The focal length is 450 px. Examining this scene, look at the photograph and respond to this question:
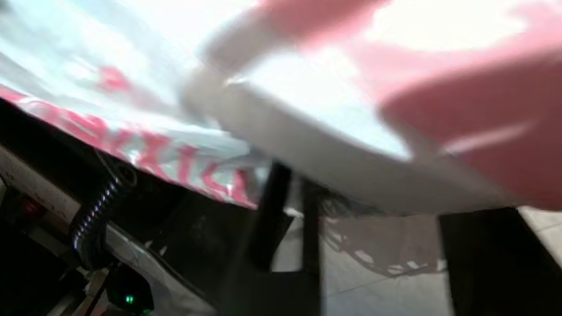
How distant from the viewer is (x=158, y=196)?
0.397 meters

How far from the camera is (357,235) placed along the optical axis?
0.706m

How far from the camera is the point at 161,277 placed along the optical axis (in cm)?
41.6

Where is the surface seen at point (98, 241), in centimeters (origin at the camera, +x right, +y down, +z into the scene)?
(-14.8, 6.8, 39.6)

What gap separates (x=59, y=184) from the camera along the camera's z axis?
36.9 cm

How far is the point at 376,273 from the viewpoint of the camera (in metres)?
0.755

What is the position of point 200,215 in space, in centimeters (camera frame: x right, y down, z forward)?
(-6.9, 5.0, 41.5)

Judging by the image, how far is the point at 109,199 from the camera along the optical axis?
34.0cm

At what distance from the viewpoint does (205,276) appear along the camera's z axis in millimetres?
434

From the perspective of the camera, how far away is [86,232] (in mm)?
361

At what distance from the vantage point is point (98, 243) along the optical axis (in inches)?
15.90

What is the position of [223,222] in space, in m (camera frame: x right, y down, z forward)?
(-0.053, 0.062, 0.449)
